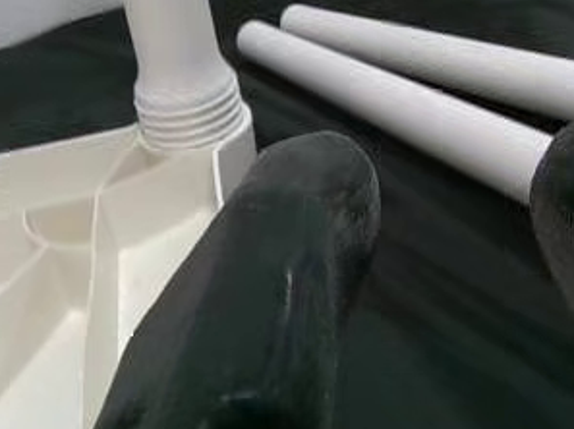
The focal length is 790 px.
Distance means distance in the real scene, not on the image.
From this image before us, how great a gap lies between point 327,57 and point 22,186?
0.173m

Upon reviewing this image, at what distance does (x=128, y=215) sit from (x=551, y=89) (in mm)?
205

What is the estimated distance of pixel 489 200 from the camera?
356 mm

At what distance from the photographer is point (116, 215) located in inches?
13.04

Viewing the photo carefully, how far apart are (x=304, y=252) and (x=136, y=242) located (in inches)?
10.55

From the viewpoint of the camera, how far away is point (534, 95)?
37.4cm

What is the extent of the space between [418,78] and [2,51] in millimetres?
267

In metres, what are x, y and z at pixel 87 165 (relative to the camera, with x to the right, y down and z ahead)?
(-0.081, -0.021, 0.337)

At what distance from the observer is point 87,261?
13.15 inches

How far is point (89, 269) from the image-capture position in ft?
1.094

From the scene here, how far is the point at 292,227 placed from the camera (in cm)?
7.5

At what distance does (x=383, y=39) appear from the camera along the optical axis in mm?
436

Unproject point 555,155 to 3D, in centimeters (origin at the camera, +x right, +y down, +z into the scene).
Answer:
(3.3, -0.7, 9.2)

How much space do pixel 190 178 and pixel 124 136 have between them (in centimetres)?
3.3

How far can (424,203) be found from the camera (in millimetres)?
361

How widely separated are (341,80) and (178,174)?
0.121 m

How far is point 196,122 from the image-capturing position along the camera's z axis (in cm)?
31.6

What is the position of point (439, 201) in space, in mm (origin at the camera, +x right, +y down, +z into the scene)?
(71, -6, 360)
